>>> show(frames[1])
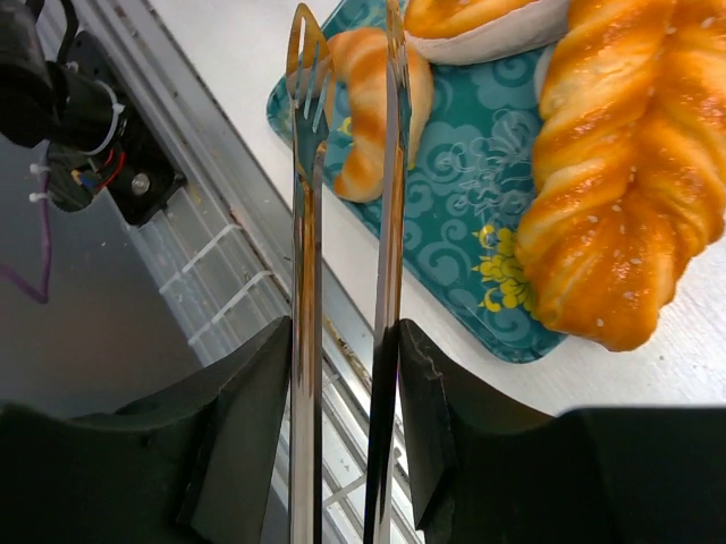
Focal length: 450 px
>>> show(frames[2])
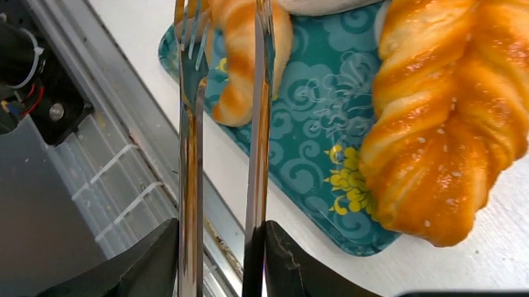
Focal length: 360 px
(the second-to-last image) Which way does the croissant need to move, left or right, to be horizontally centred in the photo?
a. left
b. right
a
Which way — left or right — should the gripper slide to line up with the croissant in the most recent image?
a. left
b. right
b
